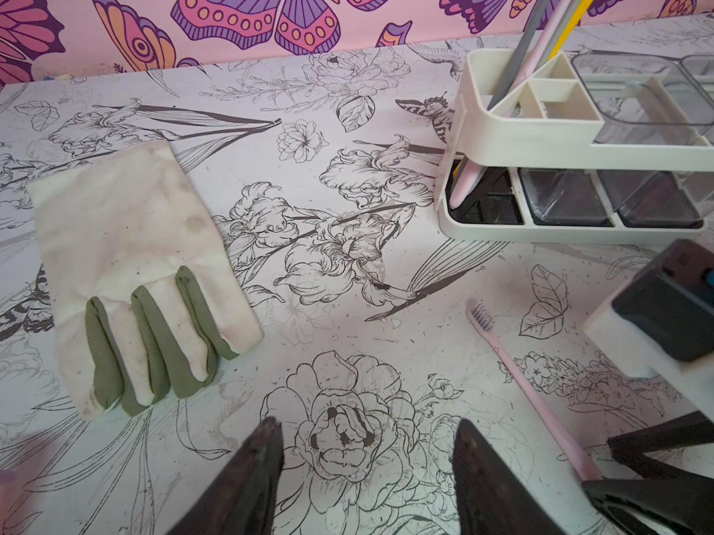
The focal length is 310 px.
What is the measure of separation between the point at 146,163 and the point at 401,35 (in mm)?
390

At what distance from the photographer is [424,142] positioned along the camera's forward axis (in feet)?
1.105

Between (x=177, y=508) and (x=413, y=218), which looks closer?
(x=177, y=508)

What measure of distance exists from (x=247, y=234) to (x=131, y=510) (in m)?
0.189

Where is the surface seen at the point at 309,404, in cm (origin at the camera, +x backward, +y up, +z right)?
(-21.4, -8.7, -3.2)

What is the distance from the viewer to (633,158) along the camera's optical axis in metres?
0.190

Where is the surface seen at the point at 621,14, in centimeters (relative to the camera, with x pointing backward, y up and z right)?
(-48.7, 39.3, 44.0)

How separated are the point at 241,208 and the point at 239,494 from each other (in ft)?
0.862

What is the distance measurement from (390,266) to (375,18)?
1.236 ft

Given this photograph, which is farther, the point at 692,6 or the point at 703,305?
the point at 692,6

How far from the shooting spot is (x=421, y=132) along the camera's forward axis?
0.345 meters

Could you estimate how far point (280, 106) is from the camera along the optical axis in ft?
1.220

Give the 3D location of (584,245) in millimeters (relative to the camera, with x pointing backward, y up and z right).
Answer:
(-267, 19, 202)

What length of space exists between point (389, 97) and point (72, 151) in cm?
35.3

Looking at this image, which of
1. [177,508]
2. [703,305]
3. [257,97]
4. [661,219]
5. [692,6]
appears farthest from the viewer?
[692,6]

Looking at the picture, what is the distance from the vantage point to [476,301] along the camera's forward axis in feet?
0.806

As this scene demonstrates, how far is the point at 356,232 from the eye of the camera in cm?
28.1

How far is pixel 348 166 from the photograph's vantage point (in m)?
0.321

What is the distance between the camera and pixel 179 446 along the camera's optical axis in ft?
0.673

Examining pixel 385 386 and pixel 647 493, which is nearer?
pixel 647 493

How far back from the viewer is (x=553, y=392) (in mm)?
212

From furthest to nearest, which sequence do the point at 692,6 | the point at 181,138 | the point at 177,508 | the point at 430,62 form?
the point at 692,6 > the point at 430,62 > the point at 181,138 > the point at 177,508

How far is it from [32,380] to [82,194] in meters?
0.159
